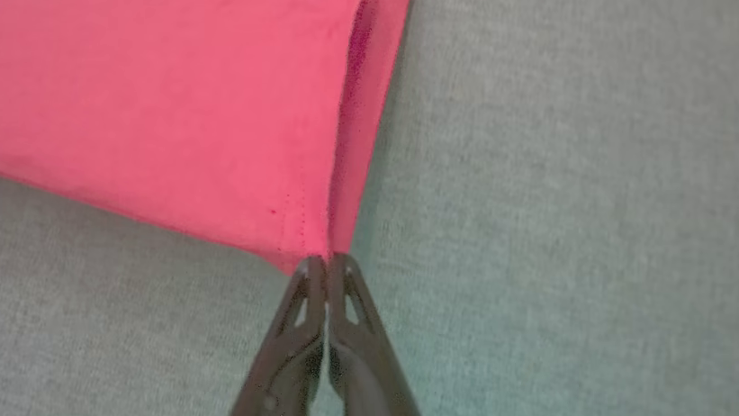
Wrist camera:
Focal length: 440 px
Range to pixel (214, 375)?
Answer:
5.9 inches
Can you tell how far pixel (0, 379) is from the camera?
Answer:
5.9 inches
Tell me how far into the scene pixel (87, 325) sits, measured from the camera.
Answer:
6.0 inches
